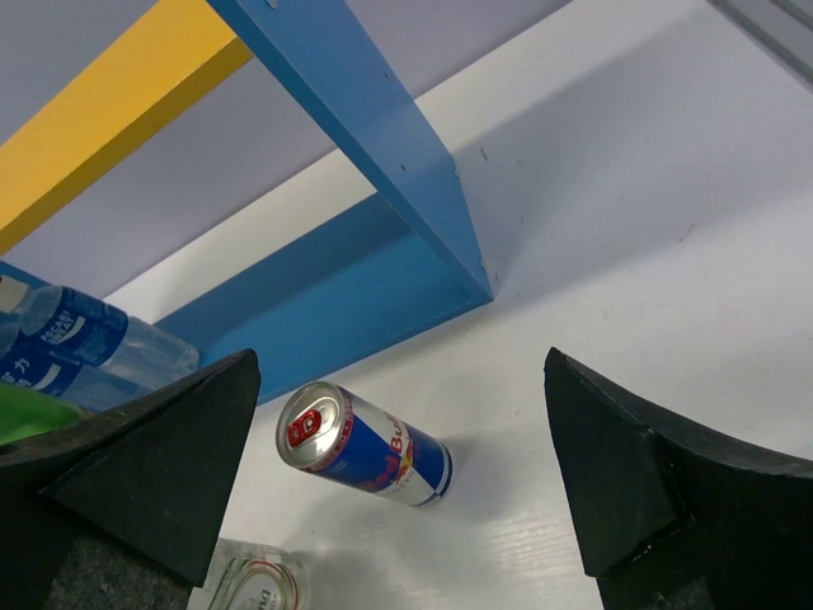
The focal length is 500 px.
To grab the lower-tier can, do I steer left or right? Left
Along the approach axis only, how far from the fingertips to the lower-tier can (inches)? Around 1.5 inches
